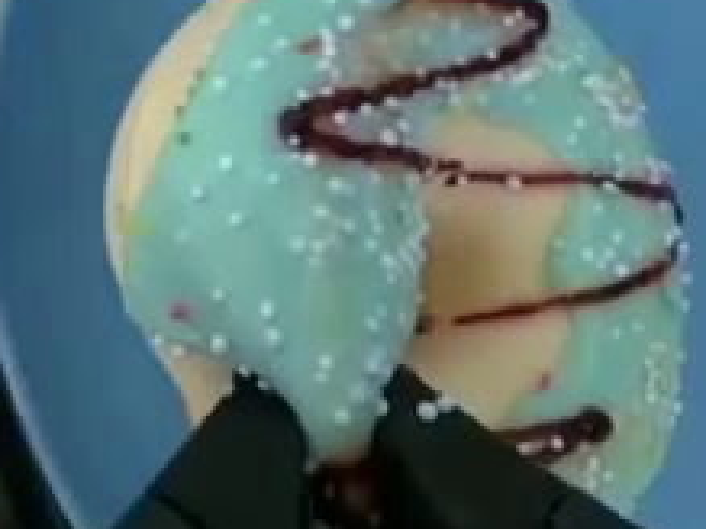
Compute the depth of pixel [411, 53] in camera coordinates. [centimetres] It's about 10.3cm away.
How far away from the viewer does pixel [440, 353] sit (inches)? 4.1in from the camera.
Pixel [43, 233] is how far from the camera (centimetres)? I'd say 16.1cm.
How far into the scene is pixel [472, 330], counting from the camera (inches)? I'd say 4.2in.
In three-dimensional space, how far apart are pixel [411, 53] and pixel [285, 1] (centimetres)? approx 1.3cm
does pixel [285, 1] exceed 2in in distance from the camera Yep
